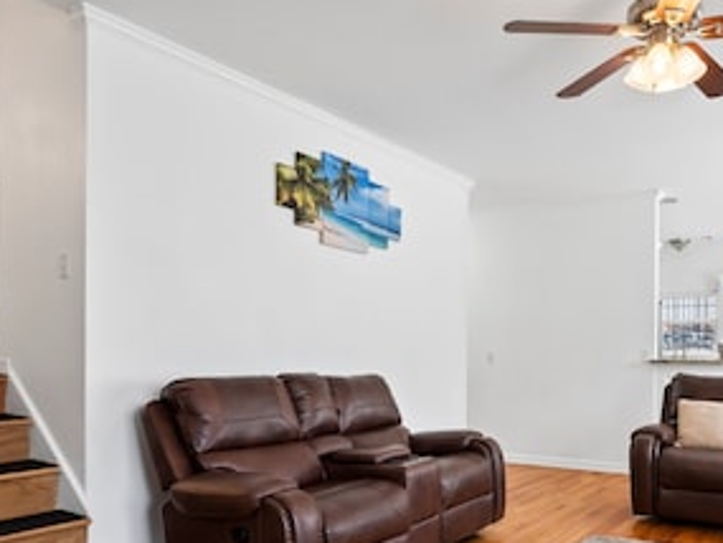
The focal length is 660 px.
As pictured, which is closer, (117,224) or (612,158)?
(117,224)

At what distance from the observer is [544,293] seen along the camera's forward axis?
6369mm

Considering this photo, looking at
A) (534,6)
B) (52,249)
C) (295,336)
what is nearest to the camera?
(534,6)

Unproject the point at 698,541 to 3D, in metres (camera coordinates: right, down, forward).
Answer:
(1.98, 1.59, 3.41)

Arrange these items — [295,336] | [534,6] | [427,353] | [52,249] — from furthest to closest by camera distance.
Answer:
[427,353] > [295,336] > [52,249] > [534,6]

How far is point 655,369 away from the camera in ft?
18.1

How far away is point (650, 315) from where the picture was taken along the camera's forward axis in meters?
5.60

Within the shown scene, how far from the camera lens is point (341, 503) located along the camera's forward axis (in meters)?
2.76

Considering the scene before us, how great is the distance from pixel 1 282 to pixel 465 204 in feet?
11.5

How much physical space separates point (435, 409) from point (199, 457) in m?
2.62

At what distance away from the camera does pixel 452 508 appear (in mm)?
3365

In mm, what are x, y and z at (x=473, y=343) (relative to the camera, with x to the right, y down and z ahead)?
(1210, 772, 6811)

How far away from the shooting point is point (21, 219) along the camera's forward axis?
3.69 meters

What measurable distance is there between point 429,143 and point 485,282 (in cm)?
227

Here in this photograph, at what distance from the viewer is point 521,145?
15.9 ft

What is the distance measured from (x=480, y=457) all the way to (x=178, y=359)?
170cm

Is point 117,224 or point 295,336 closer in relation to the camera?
point 117,224

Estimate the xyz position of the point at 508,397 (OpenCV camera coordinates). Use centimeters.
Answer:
(152, 128, 645)

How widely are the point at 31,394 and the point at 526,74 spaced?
2.95 m

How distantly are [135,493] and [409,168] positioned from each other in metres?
3.06

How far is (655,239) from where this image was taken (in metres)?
5.74

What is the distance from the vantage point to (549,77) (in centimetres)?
364
